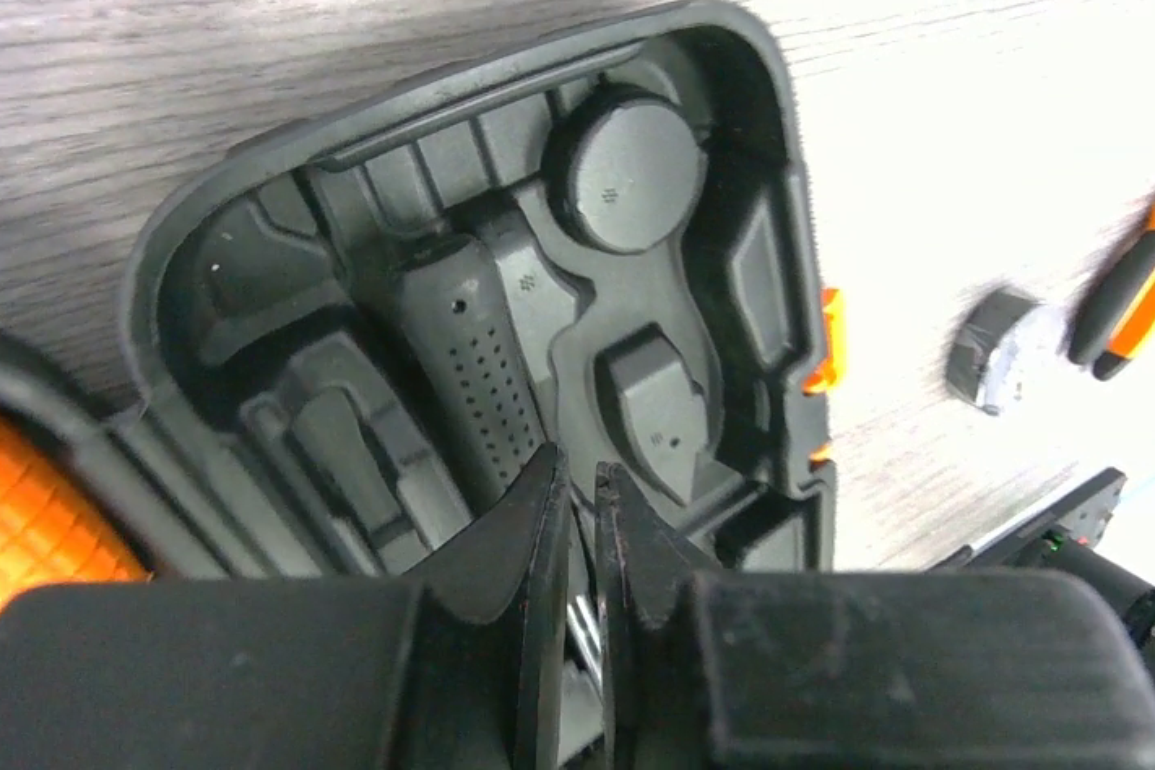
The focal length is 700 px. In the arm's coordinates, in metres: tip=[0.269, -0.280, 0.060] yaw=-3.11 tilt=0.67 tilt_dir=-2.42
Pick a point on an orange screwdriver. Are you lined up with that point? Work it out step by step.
Orange screwdriver: at (1131, 294)
Where the gripper would land if it went straight down: (522, 415)
Offset right in the image: about 0.321 m
Offset up in the image: about -0.028 m, after correcting for the viewing angle (in raw pixels, the point is above the landing spot)
Image right, in the arm's axes = (cos(yaw), sin(yaw)) = (cos(-3.11), sin(-3.11)) = (-1.000, -0.032)
Image up, in the arm's axes = (-sin(yaw), cos(yaw)) = (0.032, -1.000)
Move = offset right * image right + offset up * image up = 0.321 * (-1.000, -0.032) + (-0.028) * (0.032, -1.000) = (-0.322, 0.018) m
Goal = tip + move = (0.269, -0.280) + (-0.322, 0.018) = (-0.053, -0.262) m
Distance to move = sqrt((-0.322)^2 + 0.018^2) = 0.323 m
Lined up (within 0.02 m)? 0.323 >= 0.02, so no
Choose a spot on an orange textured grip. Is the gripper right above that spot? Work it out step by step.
Orange textured grip: at (7, 533)
Where the gripper would land if it went straight down: (522, 415)
Offset right in the image: about -0.096 m
Offset up in the image: about 0.013 m, after correcting for the viewing angle (in raw pixels, the point is below the landing spot)
Image right, in the arm's axes = (cos(yaw), sin(yaw)) = (cos(-3.11), sin(-3.11)) = (-1.000, -0.032)
Image up, in the arm's axes = (-sin(yaw), cos(yaw)) = (0.032, -1.000)
Move = offset right * image right + offset up * image up = -0.096 * (-1.000, -0.032) + 0.013 * (0.032, -1.000) = (0.096, -0.010) m
Goal = tip + move = (0.269, -0.280) + (0.096, -0.010) = (0.365, -0.290) m
Distance to move = sqrt(0.096^2 + (-0.010)^2) = 0.097 m
Lined up (within 0.02 m)? 0.097 >= 0.02, so no
